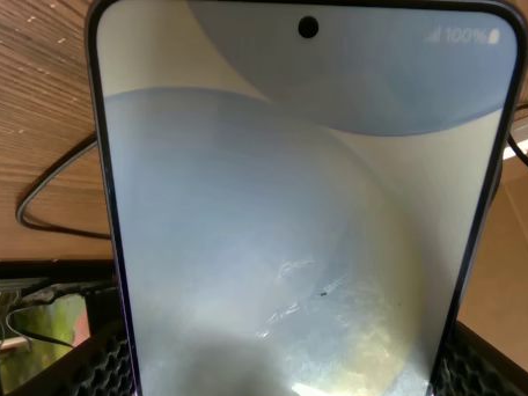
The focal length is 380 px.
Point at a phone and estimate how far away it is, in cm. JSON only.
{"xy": [302, 119], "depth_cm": 7.0}
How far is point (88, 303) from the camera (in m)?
0.467
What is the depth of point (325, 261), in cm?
8.1
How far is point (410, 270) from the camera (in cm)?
8.0
